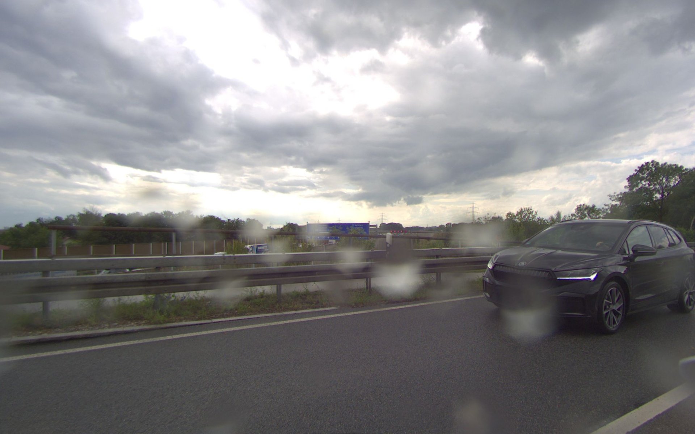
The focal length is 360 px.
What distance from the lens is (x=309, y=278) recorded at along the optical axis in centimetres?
660

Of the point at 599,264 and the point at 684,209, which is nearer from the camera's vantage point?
the point at 599,264

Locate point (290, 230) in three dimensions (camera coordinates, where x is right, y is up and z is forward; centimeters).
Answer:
(-170, -29, 1015)

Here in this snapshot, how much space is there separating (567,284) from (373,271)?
3.44 meters

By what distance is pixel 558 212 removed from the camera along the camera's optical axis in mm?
53685

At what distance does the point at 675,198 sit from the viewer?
50868 millimetres

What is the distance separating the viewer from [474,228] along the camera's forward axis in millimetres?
62356

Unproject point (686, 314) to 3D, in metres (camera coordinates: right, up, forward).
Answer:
(5.67, -1.53, 6.02)

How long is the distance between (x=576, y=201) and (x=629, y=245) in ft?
206

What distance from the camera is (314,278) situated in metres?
6.73

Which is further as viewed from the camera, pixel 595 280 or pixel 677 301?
pixel 677 301

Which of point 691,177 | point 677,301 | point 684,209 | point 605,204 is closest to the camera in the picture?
point 677,301

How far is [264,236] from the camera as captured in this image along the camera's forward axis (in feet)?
36.8

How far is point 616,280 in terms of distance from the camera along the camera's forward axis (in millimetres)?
5448

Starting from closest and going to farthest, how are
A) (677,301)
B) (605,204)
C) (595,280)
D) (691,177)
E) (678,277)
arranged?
(595,280), (678,277), (677,301), (691,177), (605,204)

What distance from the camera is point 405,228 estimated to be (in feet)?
42.3

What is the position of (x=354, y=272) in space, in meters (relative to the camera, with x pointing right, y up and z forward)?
(0.09, -1.00, 7.05)

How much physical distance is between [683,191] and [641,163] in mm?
7752

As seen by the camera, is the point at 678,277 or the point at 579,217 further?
the point at 579,217

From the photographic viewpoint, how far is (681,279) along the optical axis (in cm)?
605

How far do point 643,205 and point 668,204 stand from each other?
2986 mm

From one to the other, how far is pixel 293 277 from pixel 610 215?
220ft

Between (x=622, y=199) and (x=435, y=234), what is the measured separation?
59711mm
